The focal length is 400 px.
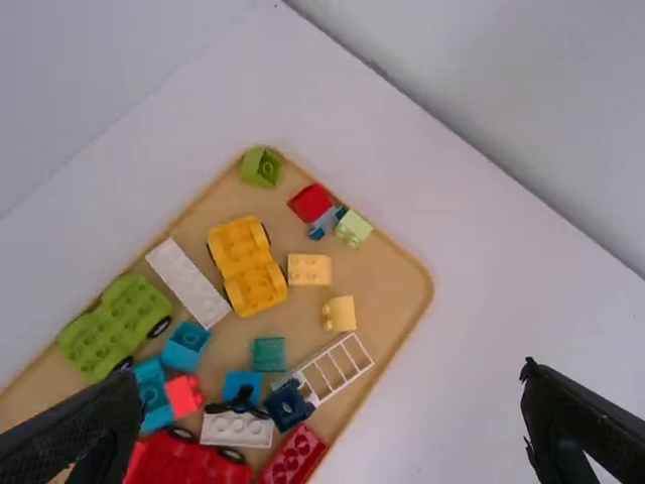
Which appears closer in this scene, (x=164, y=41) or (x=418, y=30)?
(x=164, y=41)

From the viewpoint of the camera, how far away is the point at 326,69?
502mm

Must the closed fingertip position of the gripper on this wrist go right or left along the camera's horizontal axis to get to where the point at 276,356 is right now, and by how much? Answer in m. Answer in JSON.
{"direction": "left", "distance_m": 0.051}

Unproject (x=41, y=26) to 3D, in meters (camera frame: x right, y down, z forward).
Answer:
(-0.224, -0.170, 0.302)

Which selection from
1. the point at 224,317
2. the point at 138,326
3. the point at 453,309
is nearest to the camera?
the point at 138,326

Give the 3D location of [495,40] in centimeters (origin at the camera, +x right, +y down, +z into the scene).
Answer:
(17.1, -21.4, 40.7)

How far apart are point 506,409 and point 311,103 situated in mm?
415

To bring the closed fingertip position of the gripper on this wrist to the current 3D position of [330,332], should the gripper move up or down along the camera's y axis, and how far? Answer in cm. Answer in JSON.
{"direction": "down", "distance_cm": 5.5}

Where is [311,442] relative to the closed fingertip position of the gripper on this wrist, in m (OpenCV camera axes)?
(-0.018, 0.145, 0.264)

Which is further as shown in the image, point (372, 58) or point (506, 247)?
point (372, 58)

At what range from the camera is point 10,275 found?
0.38 metres

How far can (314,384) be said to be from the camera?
0.39 m

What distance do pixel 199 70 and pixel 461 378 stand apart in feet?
1.53

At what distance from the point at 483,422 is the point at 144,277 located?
37.9 cm

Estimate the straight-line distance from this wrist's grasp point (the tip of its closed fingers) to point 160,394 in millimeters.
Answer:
312

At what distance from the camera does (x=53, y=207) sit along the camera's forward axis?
0.40m

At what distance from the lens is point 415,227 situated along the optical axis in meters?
0.46

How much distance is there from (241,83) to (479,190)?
12.62 inches

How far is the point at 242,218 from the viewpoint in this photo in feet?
1.40

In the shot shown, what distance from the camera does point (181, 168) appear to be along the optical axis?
0.44 metres

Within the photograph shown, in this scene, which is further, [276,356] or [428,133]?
[428,133]

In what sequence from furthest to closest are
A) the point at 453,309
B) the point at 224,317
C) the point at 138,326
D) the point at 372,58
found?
the point at 372,58, the point at 453,309, the point at 224,317, the point at 138,326

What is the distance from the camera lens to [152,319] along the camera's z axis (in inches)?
14.10

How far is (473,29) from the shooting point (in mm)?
412

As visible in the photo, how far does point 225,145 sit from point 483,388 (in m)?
0.39

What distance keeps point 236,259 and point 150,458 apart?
0.614ft

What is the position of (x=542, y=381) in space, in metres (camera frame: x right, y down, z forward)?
(0.047, 0.030, 0.087)
